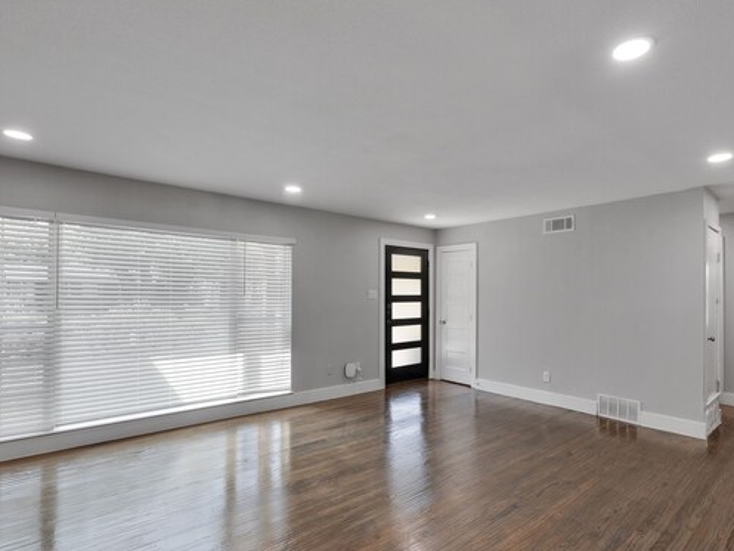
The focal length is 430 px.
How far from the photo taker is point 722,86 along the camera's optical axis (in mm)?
2127

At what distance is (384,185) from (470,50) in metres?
2.45

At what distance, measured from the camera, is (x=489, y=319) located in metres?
6.16

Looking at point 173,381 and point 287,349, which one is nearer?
point 173,381

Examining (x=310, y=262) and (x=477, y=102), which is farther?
(x=310, y=262)

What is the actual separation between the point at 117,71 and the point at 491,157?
2505 millimetres

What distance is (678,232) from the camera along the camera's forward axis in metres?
4.25

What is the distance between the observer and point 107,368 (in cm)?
426

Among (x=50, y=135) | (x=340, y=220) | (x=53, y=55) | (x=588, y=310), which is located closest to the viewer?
(x=53, y=55)

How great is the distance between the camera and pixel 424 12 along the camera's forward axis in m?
1.71

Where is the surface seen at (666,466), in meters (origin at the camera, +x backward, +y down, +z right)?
(-3.33, 1.57, 2.48)

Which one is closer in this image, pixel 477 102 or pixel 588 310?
pixel 477 102

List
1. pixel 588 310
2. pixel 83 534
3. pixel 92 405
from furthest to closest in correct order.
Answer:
1. pixel 588 310
2. pixel 92 405
3. pixel 83 534

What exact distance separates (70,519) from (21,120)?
8.42 ft

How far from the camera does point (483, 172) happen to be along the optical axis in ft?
12.6

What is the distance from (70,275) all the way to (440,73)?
3736 mm

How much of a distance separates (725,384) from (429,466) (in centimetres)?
446

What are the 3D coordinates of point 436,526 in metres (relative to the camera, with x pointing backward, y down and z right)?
(-2.55, 1.53, 0.43)

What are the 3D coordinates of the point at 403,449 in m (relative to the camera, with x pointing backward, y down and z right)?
(-3.85, 1.59, 0.35)

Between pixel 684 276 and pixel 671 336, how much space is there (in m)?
0.62

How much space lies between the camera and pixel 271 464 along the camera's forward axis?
3598mm

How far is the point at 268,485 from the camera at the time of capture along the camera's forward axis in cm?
321

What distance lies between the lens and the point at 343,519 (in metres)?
2.67
